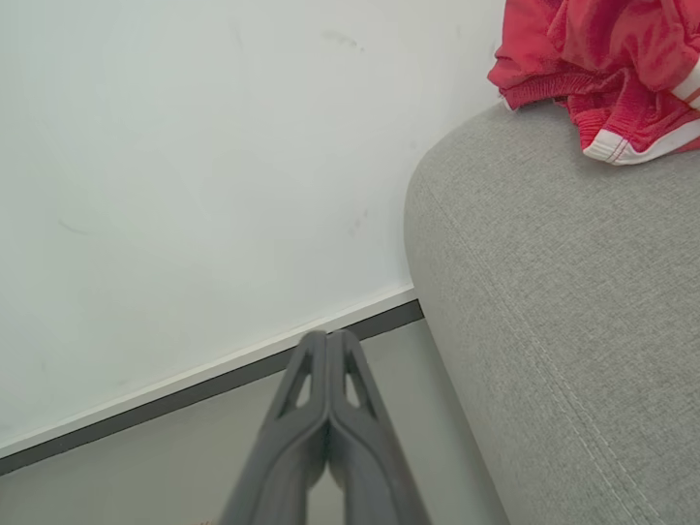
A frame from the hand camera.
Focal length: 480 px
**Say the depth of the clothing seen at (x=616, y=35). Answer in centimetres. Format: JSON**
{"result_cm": 29.2}

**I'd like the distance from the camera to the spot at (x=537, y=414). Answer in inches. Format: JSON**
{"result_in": 9.4}

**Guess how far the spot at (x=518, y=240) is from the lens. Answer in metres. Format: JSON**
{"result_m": 0.308}

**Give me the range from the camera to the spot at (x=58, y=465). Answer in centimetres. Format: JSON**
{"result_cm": 82.7}

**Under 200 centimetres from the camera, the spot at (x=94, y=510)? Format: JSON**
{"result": true}

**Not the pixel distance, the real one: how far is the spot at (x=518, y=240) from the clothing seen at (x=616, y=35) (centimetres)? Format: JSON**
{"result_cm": 13.0}

